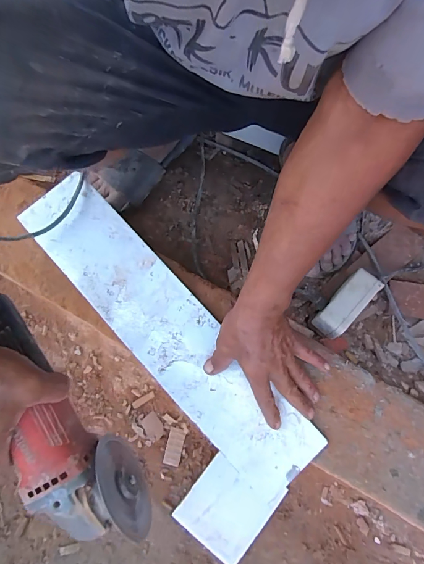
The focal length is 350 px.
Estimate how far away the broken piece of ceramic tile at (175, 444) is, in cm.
51.2
